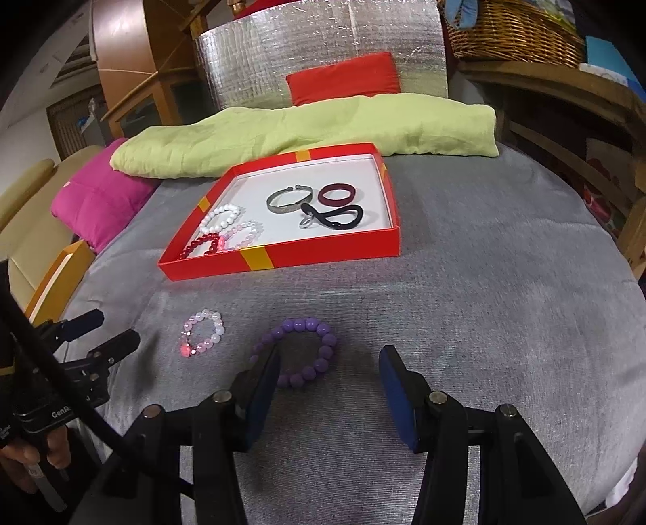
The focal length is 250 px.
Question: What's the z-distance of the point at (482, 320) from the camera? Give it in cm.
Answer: That's 15.8 centimeters.

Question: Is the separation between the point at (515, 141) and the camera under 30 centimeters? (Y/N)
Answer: N

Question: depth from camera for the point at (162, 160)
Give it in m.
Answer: Approximately 0.410 meters.

